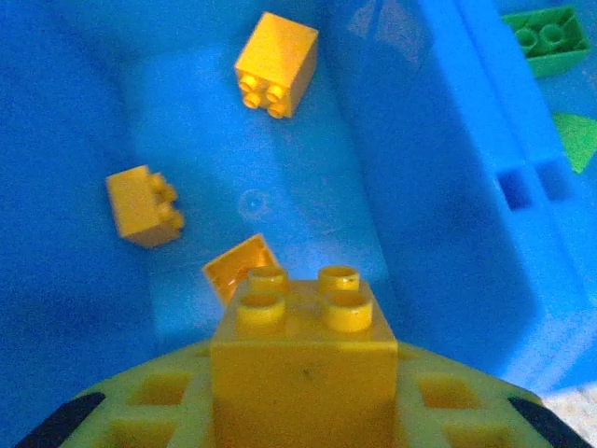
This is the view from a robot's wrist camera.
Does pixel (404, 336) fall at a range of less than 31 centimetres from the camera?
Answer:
Yes.
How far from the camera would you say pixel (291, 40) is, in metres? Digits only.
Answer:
0.193
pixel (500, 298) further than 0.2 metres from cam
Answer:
No.
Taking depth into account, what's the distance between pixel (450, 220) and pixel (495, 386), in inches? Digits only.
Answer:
2.4
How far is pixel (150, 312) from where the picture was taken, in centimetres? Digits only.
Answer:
18.5
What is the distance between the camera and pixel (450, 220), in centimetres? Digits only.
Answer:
11.5
